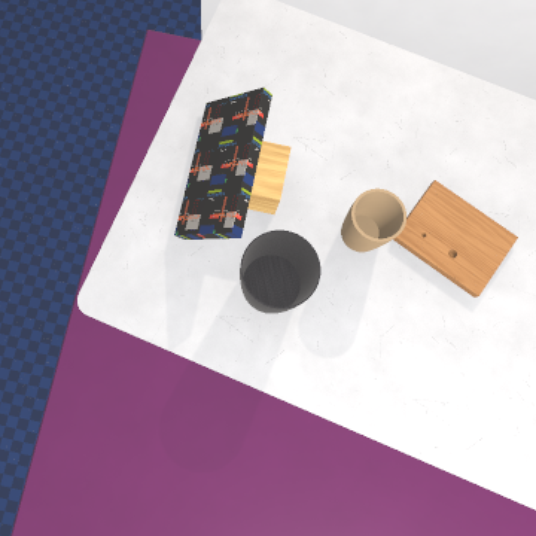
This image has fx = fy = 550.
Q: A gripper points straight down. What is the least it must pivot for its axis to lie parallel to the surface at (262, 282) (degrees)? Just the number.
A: 90
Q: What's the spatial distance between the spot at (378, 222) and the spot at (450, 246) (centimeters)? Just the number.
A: 8.3
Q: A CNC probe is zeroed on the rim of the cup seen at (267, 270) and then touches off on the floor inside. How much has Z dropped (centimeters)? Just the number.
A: 8.0
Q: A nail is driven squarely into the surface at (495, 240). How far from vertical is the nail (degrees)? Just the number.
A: 0
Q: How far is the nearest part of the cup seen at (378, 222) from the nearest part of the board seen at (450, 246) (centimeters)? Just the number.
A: 1.1
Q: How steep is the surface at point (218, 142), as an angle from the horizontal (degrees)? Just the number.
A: 44
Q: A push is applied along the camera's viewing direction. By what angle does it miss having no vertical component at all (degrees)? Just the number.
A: 77
